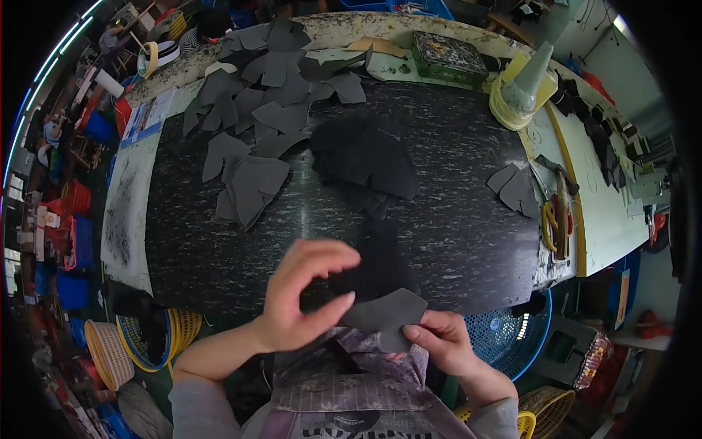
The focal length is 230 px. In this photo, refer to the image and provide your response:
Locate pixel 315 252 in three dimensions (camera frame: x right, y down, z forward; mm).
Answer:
(-25, 23, 186)

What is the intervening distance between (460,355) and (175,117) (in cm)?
65.3

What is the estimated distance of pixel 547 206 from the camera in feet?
0.998

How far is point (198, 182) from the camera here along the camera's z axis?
0.325 meters

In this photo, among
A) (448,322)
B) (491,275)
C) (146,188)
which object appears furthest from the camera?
(146,188)

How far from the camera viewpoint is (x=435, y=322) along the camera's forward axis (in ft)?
0.689

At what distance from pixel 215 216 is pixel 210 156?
0.110 meters

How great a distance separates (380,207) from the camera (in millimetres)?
298

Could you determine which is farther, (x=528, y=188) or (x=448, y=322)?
(x=528, y=188)

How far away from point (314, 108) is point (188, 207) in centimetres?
27.4

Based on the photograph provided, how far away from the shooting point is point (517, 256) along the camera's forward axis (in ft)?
0.951

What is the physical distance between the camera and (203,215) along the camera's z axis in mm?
319

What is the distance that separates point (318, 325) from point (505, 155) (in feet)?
1.294

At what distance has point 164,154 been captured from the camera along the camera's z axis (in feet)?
1.112

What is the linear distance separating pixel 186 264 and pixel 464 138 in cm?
51.4

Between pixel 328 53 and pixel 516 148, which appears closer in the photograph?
pixel 516 148

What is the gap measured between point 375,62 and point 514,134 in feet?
1.021

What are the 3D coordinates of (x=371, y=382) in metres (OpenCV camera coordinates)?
(0.036, 0.213, 0.251)

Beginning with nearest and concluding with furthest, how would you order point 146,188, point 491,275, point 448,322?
1. point 448,322
2. point 491,275
3. point 146,188

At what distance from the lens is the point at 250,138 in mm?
328

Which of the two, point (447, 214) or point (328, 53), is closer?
point (447, 214)

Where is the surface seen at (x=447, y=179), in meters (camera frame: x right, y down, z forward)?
(0.153, -0.070, 0.309)

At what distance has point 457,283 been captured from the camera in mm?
292
